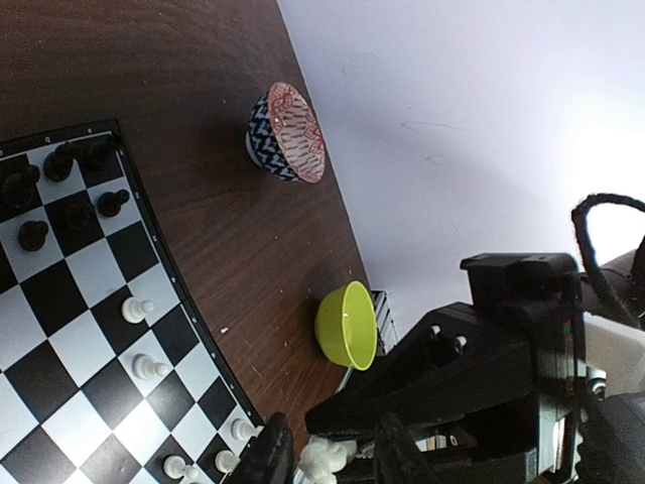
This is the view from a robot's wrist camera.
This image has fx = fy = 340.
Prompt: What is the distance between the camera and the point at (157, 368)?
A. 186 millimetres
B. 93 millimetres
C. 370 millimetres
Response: A. 186 millimetres

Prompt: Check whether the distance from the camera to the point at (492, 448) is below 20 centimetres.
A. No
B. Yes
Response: B. Yes

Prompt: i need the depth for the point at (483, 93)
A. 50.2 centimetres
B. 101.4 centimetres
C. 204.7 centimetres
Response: A. 50.2 centimetres

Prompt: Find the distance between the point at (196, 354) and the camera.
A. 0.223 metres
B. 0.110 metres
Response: A. 0.223 metres

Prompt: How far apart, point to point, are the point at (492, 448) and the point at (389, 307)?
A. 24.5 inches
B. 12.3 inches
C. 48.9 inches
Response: A. 24.5 inches

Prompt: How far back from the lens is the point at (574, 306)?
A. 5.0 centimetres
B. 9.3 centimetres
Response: B. 9.3 centimetres

